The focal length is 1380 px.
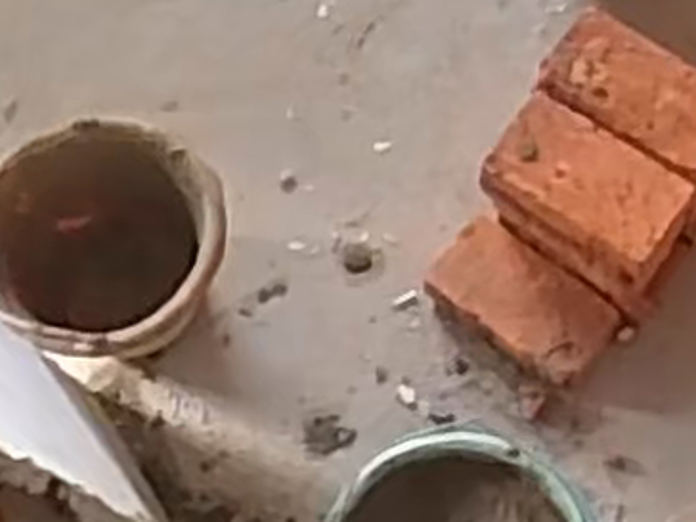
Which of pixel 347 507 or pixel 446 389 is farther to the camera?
pixel 446 389

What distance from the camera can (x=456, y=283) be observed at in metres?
1.438

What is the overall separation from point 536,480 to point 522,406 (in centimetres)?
17.9

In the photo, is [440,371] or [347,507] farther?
[440,371]

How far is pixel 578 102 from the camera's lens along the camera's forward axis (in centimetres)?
134.2

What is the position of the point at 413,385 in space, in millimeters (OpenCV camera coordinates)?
(70, 132, 1470)

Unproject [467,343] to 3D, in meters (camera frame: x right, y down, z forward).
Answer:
(0.128, 0.088, 1.478)

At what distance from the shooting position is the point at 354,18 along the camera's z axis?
161.2cm

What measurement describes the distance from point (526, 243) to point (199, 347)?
0.373 m

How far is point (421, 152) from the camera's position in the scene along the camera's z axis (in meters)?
1.549

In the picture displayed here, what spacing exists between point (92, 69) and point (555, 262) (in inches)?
22.75

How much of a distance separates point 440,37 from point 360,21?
94 mm

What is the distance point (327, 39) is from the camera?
5.251 feet

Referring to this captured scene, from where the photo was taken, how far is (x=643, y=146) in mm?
1320

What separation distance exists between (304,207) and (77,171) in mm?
254

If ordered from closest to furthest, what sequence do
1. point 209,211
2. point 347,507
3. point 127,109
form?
point 347,507
point 209,211
point 127,109

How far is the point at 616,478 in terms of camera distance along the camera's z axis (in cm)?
139.5

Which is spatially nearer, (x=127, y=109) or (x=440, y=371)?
(x=440, y=371)

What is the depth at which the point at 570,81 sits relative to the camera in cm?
134.2

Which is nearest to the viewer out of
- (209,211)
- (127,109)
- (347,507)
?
(347,507)

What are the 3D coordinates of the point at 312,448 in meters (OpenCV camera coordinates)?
(-0.037, 0.199, 1.472)

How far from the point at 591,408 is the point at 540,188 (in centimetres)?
25.6

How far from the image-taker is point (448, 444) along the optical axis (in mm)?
1268
